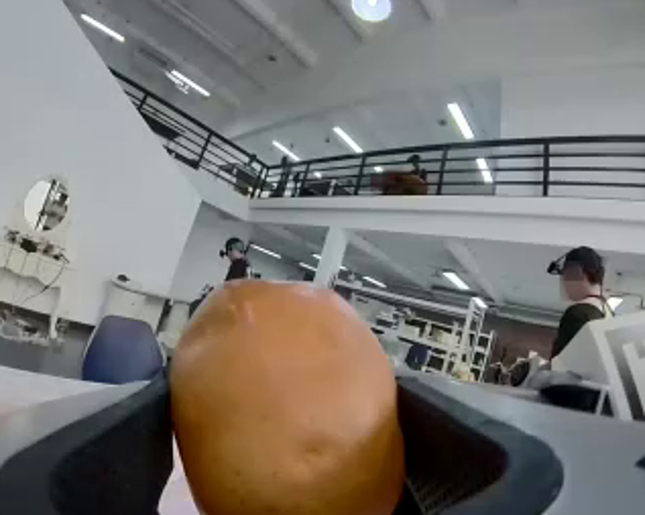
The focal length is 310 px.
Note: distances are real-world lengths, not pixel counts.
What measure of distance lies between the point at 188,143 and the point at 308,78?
295.2 centimetres

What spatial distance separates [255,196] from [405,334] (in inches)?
158.41

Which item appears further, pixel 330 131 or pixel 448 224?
pixel 330 131

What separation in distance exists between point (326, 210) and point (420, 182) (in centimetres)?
146.6

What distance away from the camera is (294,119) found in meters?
6.14

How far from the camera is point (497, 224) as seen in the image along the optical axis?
308.5 cm

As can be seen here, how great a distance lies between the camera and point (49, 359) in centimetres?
183.5

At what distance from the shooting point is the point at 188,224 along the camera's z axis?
3521 mm

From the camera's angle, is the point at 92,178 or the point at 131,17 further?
the point at 131,17

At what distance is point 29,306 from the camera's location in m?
2.13

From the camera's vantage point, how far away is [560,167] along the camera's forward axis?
285.8 centimetres

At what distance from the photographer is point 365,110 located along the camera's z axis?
631.4 cm

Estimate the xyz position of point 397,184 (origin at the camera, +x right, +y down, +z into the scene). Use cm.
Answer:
(116.8, -111.2, 462.5)

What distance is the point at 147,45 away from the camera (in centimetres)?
539.4

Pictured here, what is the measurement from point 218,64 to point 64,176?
5444 millimetres

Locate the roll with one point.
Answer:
[287, 420]

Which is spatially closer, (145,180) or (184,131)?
(145,180)

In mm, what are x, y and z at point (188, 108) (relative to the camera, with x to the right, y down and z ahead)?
(-3568, -4043, 7229)
